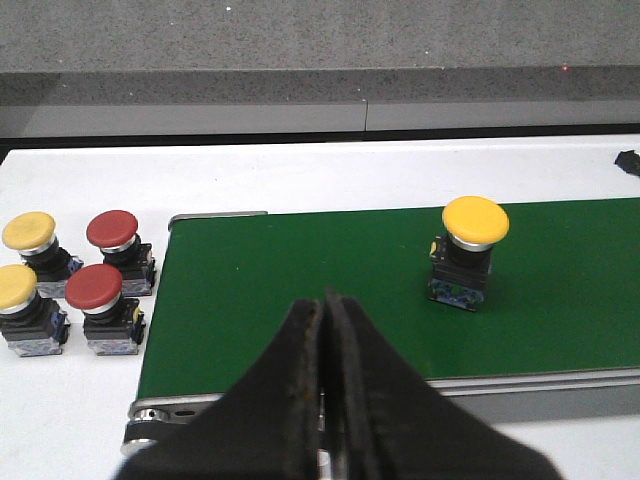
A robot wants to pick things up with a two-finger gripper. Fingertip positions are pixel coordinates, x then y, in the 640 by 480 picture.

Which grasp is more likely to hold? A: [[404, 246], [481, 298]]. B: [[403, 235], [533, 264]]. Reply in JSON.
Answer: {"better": "B", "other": "slips"}

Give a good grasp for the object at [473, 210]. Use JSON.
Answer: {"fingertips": [[419, 235], [515, 264]]}

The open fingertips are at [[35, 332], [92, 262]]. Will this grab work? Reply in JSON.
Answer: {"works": false, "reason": "misses"}

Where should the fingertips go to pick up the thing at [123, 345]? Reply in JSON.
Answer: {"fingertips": [[76, 333], [135, 287]]}

